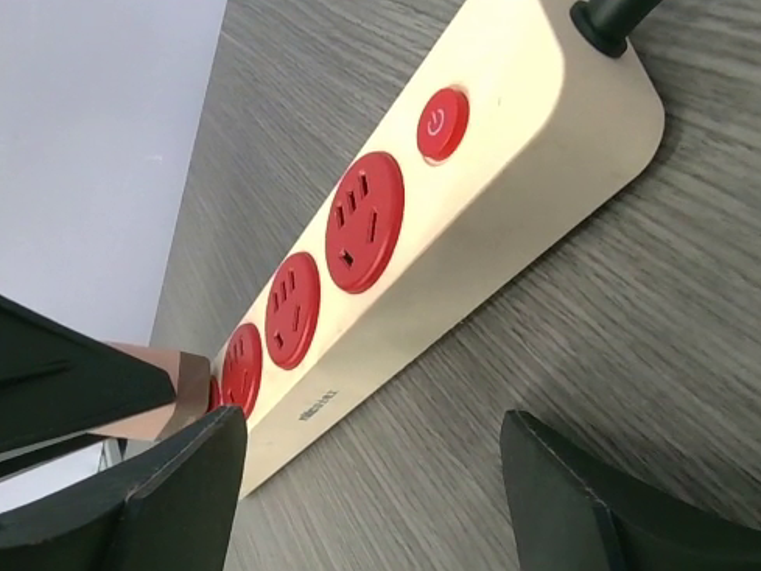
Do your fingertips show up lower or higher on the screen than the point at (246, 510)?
Higher.
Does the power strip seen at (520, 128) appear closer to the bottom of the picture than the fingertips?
No.
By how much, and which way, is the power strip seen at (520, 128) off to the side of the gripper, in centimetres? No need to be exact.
Right: 3 cm.
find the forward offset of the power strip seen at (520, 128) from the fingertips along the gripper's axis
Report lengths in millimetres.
18 mm.
